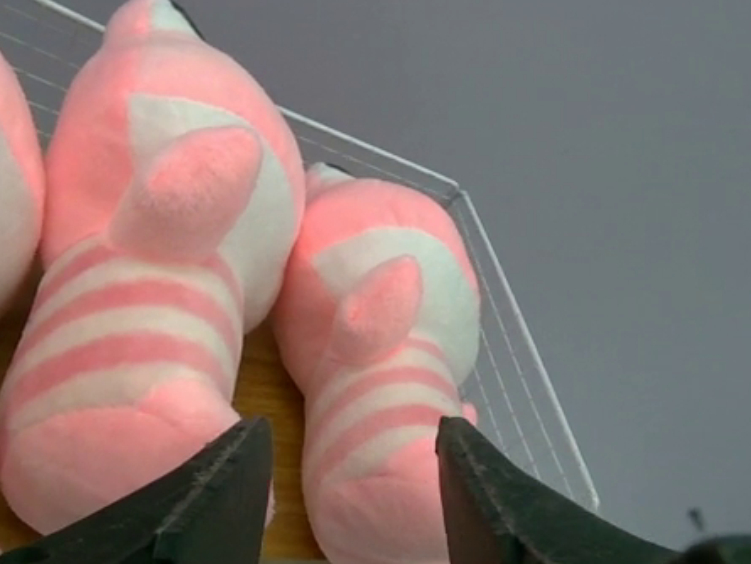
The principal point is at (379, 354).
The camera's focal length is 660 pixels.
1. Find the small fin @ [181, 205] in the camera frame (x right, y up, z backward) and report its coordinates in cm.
(-5.0, 3.8, -16.7)
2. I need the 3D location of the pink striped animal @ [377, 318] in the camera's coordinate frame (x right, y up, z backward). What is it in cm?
(-0.1, 1.2, -21.6)
